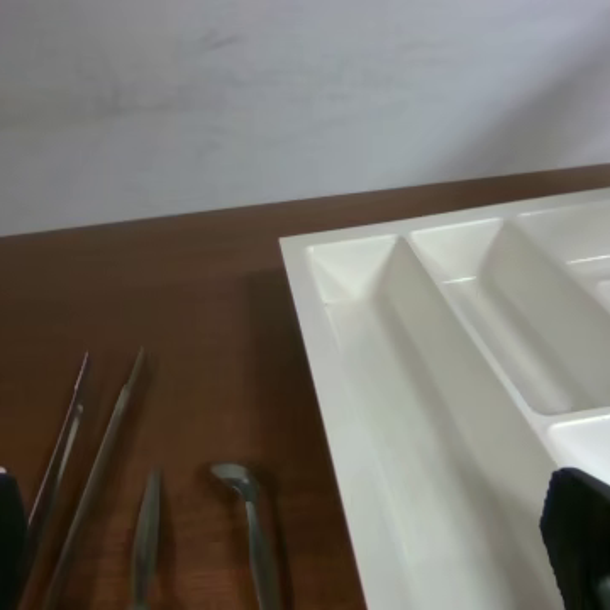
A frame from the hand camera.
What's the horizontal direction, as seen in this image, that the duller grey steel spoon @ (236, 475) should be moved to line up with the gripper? right
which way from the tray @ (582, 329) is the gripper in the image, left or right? left
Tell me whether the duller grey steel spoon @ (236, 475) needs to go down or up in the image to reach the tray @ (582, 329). up
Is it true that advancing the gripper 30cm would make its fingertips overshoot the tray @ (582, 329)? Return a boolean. true
